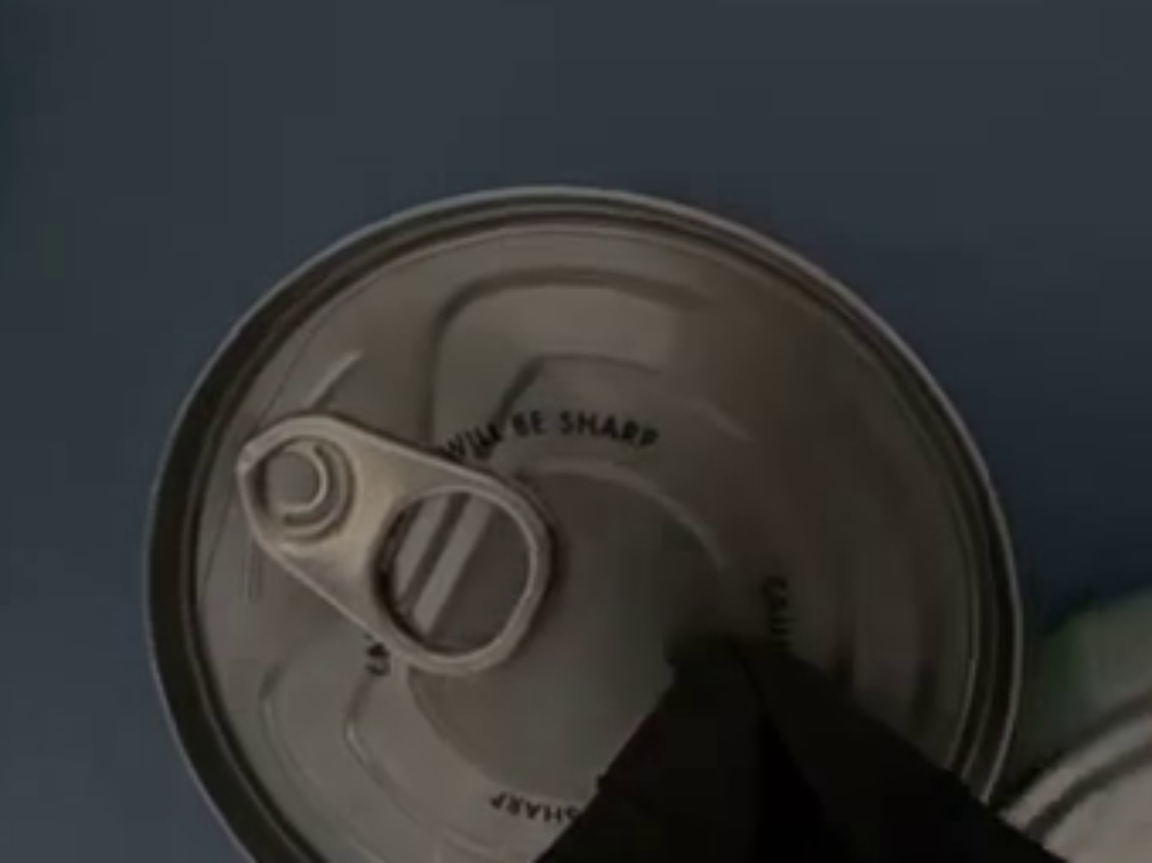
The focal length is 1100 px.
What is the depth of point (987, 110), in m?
0.12
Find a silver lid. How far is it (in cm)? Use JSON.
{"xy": [576, 338], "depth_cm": 10.8}
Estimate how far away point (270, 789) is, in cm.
11.4
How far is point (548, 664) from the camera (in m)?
0.11
